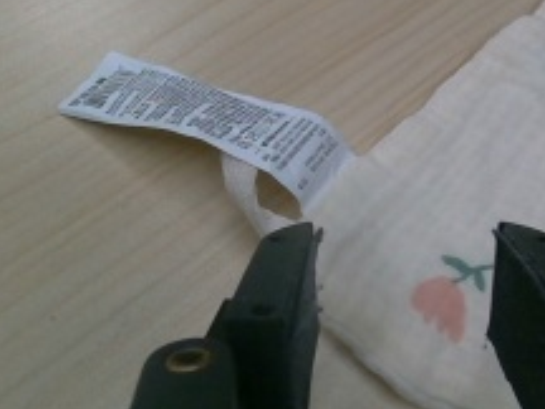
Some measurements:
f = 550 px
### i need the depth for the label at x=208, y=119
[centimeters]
approx. 17.2cm

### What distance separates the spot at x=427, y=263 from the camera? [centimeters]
approx. 15.2cm

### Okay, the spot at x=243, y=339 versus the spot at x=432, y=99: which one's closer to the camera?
the spot at x=243, y=339

